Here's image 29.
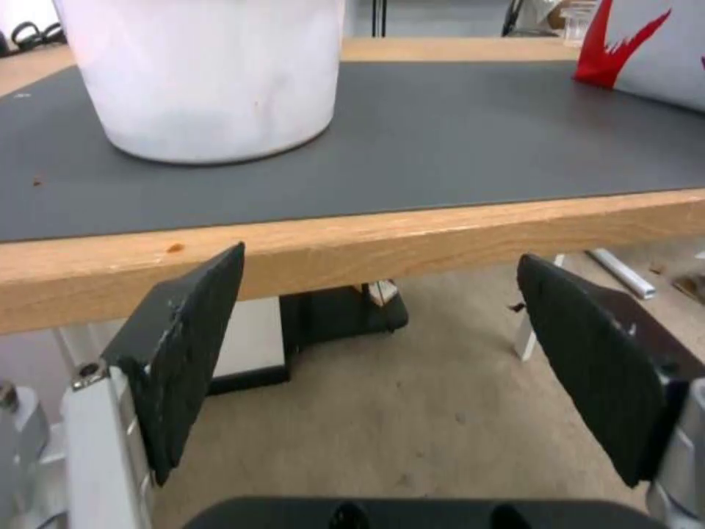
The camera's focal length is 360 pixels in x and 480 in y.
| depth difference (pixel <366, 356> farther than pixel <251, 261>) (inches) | 39.9 |
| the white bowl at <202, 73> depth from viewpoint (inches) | 8.7 |
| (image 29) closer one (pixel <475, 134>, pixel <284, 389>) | pixel <475, 134> |
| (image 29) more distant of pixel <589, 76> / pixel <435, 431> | pixel <435, 431> |
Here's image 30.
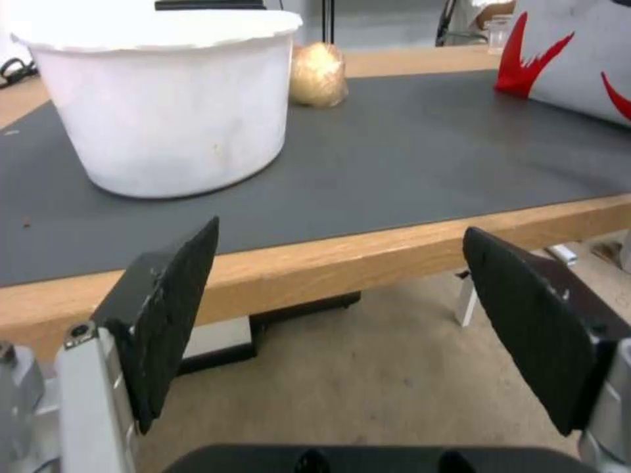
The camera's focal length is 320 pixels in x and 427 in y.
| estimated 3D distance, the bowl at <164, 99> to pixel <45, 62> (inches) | 3.1 |
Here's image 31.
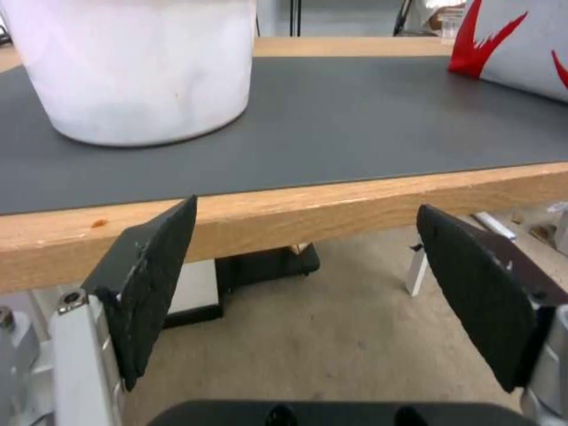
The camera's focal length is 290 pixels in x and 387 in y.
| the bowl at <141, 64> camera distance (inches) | 8.2 |
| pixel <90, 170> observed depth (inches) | 8.5 |
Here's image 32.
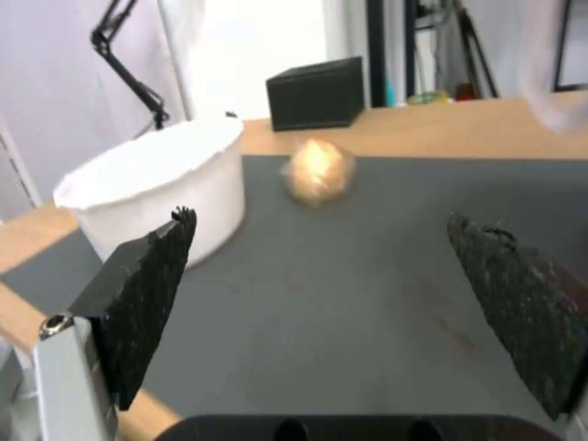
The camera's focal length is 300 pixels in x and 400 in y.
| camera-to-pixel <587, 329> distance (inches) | 2.6 |
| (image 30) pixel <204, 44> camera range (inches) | 8.1 |
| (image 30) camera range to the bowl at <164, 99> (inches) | 8.7 |
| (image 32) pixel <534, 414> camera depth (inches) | 6.7 |
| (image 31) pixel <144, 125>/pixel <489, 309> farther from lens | pixel <144, 125> |
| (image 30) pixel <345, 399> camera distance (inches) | 40.2 |
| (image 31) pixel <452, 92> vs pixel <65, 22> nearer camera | pixel <65, 22> |
